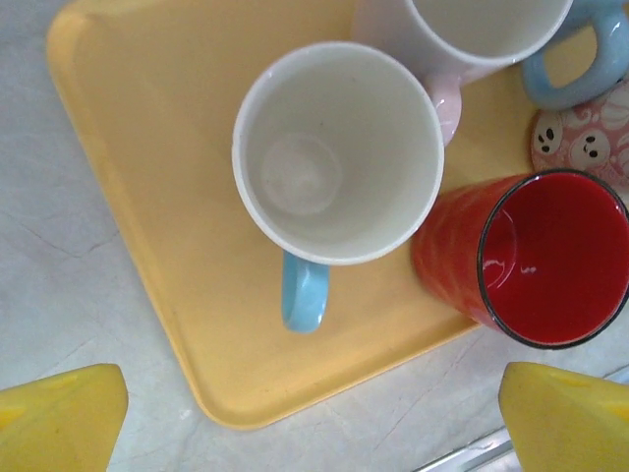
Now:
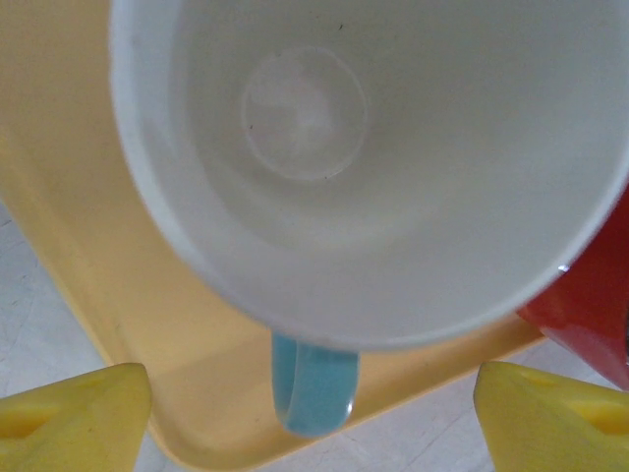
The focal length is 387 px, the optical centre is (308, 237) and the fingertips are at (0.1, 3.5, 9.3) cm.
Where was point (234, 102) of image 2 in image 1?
[258, 166]
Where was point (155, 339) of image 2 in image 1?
[200, 325]
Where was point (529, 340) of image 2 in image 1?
[464, 327]
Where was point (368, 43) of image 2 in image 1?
[337, 133]
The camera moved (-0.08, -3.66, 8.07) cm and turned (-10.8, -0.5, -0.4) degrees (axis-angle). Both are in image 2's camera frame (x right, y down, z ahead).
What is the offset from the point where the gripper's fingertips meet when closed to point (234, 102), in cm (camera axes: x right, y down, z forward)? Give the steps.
Same point in image 1: (258, 166)
Lens distortion: small
Without the rotation = (258, 166) rotated by (10.8, 0.5, 0.4) degrees = (260, 87)
Shift in x = 260 − 234 = 26 px
Pixels from centre = 260 − 308 = -48 px
Depth = (focal length × move right − pixels from centre × move ahead) / shift = (387 × (-0.08) − (-48) × 8.07) / 26 = (-30.96 − (-387.36)) / 26 = 356.4 / 26 = 13.7 cm
Right of the camera = (x − centre x) × depth / focal length = (234 − 308) × 13.7 / 387 = -2.6 cm
Down from the camera = (y − centre y) × depth / focal length = (102 − 237) × 13.7 / 387 = -4.8 cm
Offset = (right, down, depth) − fingertips = (-2.6, -4.8, 13.7) − (0.1, 3.5, 9.3) = (-2.7, -8.3, 4.4) cm
Is that point where the fingertips would close? no
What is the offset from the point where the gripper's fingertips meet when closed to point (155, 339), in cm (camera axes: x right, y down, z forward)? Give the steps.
Same point in image 1: (200, 325)
Lens distortion: small
Without the rotation = (200, 325) rotated by (10.8, 0.5, 0.4) degrees = (206, 250)
Shift in y = 250 − 339 = -89 px
Pixels from centre = 250 − 237 = 13 px
Depth = (focal length × move down − pixels from centre × move ahead) / shift = (387 × (-3.66) − 13 × 8.07) / (-89) = (-1416.42 − 104.91) / (-89) = -1521.33 / (-89) = 17.1 cm
Right of the camera = (x − centre x) × depth / focal length = (155 − 308) × 17.1 / 387 = -6.8 cm
Down from the camera = (y − centre y) × depth / focal length = (339 − 237) × 17.1 / 387 = 4.5 cm
Offset = (right, down, depth) − fingertips = (-6.8, 4.5, 17.1) − (0.1, 3.5, 9.3) = (-6.9, 1.0, 7.8) cm
Is that point where the fingertips would close? no
